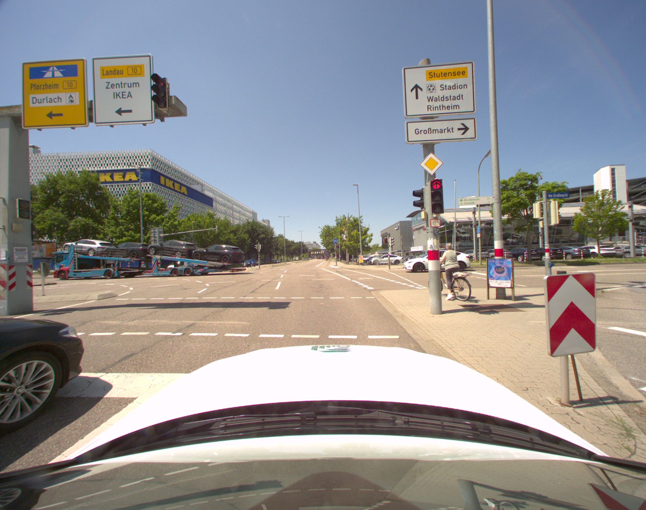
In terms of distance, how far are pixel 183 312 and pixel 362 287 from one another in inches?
276

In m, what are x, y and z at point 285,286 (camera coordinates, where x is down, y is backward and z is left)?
(1.59, -11.72, 2.03)

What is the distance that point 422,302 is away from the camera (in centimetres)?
724

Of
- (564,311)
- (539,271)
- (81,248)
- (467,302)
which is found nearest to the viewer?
(564,311)

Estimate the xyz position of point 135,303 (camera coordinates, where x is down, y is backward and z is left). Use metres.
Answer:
(1.67, -8.26, 6.55)

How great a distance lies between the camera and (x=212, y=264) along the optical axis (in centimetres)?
2145

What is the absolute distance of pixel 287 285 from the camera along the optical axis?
12.3m

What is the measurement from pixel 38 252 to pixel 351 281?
53.1 metres

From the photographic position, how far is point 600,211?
79.6 ft

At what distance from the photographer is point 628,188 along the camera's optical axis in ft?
257

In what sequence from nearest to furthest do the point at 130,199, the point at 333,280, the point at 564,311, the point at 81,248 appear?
the point at 564,311 → the point at 333,280 → the point at 81,248 → the point at 130,199

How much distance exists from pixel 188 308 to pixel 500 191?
85.6 ft

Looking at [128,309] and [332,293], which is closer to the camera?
[128,309]

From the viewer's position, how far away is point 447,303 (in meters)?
7.01

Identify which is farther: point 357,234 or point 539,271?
point 357,234

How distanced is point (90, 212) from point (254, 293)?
2135 inches

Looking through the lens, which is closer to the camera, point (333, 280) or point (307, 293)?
point (307, 293)

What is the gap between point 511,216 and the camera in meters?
20.2

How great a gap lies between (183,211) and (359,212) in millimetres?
63275

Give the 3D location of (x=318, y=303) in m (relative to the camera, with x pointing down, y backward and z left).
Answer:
(1.56, -7.64, 0.27)

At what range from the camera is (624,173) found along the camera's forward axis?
73.9m

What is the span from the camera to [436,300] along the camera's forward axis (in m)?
7.49

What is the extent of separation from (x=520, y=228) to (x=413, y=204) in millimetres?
22034
